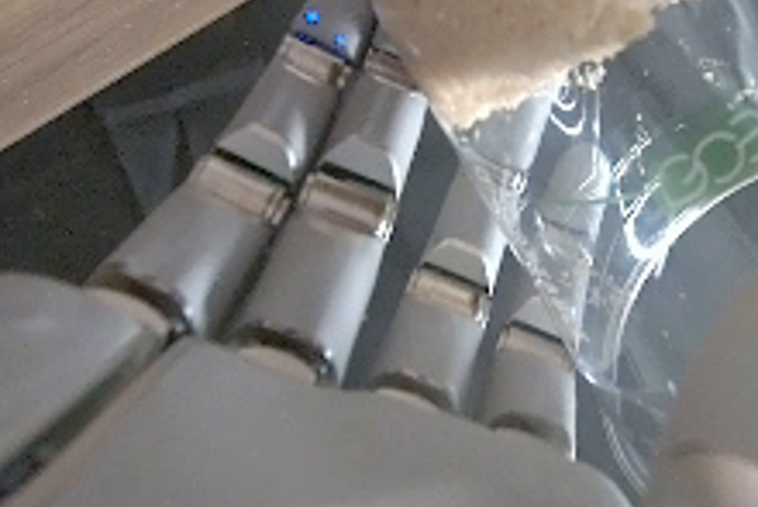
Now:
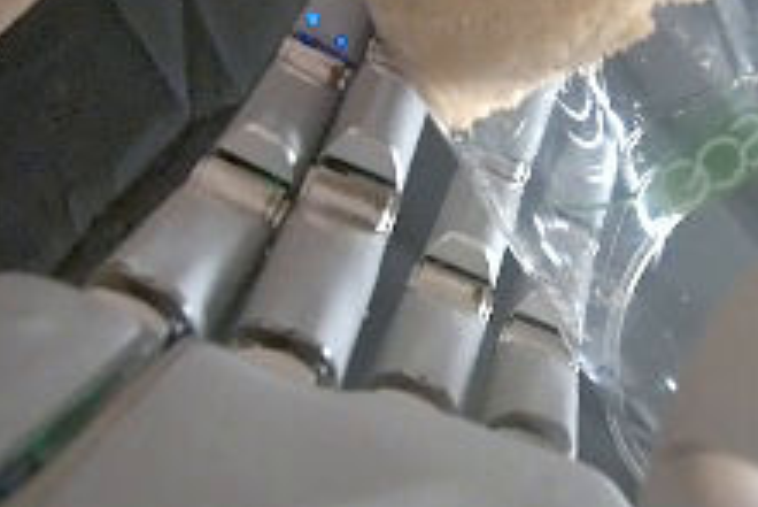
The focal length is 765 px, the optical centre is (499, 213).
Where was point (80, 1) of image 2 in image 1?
[79, 138]
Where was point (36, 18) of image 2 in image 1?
[31, 144]
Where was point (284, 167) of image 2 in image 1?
on the gripper
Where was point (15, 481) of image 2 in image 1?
on the gripper
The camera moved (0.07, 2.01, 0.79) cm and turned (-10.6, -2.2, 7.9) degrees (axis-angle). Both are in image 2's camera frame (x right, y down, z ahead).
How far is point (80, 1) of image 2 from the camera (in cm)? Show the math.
In image 1: (79, 138)
Lens distortion: small, but non-square pixels can throw off triangulation
Depth ≈ 43.8 cm
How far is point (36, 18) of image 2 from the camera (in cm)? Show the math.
In image 1: (31, 144)
Lens distortion: small, but non-square pixels can throw off triangulation
Depth ≈ 43.1 cm
